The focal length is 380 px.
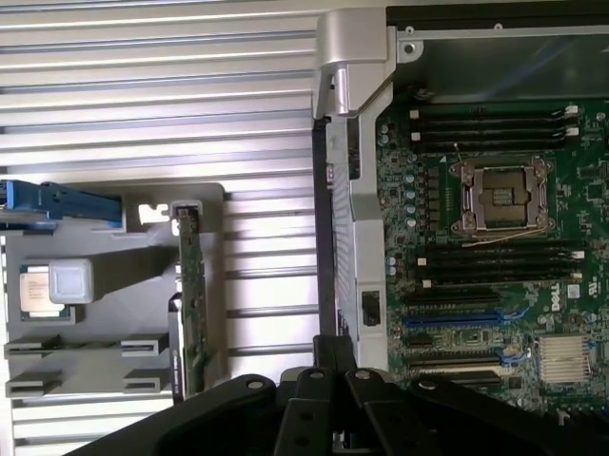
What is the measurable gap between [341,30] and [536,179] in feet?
0.838

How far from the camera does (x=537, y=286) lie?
0.362m

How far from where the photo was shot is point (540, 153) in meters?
0.359

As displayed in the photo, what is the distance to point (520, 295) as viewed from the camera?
36.2 centimetres

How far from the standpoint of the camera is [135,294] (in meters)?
0.371

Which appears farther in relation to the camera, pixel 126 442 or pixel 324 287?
pixel 324 287

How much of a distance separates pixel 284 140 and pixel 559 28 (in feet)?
0.766

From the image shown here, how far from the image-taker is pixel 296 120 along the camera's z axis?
37.4 centimetres

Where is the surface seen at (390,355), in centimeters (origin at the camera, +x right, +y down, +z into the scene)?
(8.3, 12.0, 36.2)

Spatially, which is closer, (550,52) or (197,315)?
(550,52)

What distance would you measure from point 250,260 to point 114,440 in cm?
29.8

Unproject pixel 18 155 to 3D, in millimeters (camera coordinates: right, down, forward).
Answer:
(-289, -78, 376)

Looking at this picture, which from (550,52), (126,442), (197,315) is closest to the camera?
(126,442)

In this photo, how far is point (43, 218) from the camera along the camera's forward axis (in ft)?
0.893

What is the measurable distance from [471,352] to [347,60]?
0.297m

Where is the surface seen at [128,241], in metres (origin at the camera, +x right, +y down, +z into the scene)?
(-0.174, 0.010, 0.370)

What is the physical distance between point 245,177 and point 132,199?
106 mm

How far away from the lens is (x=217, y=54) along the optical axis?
14.68 inches

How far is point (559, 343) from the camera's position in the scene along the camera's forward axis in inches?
14.15

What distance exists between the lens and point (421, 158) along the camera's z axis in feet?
1.169

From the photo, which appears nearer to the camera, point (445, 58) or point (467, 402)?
point (467, 402)

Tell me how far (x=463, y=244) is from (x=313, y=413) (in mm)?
298

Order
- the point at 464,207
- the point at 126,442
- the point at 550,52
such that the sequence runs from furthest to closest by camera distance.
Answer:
the point at 464,207 > the point at 550,52 > the point at 126,442
